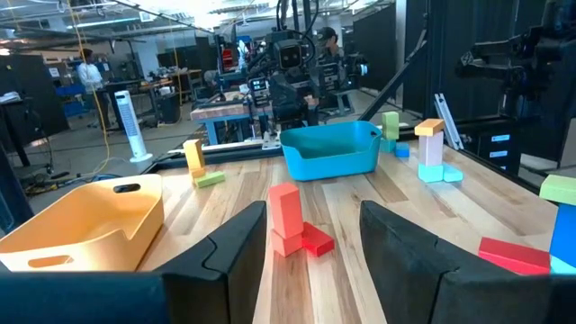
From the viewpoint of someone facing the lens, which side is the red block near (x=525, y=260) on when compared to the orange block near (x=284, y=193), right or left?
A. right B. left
B
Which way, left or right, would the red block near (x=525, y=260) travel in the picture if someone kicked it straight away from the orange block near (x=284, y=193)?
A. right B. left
A
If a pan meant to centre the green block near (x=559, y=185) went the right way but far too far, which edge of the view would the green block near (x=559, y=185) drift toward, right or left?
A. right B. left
B
